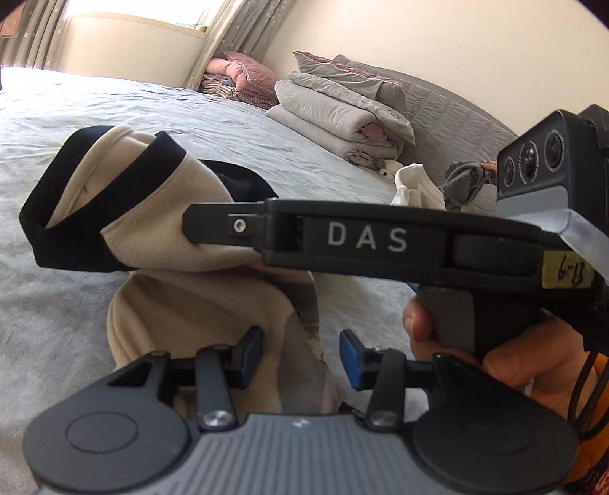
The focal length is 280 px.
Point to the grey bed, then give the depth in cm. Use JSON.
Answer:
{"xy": [95, 114], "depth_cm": 41.6}

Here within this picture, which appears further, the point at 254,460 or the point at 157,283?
the point at 157,283

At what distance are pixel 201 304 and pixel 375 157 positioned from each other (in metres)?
1.315

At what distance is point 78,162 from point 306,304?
0.484ft

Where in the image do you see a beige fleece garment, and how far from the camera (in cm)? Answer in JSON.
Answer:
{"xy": [160, 213], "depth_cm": 12.1}

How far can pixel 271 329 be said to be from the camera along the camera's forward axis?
0.152 meters

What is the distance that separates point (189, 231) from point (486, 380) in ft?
0.424

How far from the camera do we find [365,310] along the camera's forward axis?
272 millimetres

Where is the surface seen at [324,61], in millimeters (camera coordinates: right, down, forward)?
(129, -1113, 1229)

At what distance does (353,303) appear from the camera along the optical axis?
0.893 ft

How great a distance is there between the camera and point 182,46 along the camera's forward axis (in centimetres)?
170.1

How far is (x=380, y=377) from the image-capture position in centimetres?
8.1

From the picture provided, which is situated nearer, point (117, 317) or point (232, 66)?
point (117, 317)

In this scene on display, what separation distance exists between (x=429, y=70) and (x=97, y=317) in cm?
201.8

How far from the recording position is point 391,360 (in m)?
0.093

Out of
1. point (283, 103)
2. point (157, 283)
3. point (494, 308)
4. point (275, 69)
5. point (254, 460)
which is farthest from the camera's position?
point (275, 69)

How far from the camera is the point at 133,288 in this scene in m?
0.139

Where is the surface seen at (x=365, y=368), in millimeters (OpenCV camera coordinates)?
(24, 37, 100)

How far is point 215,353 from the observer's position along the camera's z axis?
9.5 cm
